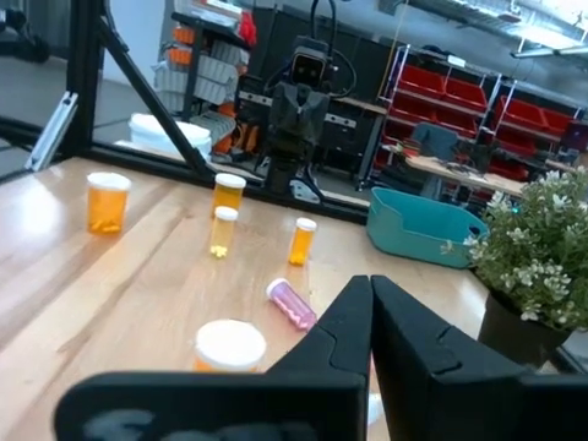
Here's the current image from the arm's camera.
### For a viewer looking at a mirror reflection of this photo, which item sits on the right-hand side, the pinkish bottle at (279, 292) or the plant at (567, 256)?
The pinkish bottle.

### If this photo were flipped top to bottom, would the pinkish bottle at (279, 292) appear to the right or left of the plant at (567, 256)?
Left.

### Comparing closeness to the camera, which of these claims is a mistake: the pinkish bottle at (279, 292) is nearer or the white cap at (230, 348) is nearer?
The pinkish bottle is nearer.

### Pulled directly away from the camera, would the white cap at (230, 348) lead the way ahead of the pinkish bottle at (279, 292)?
No.

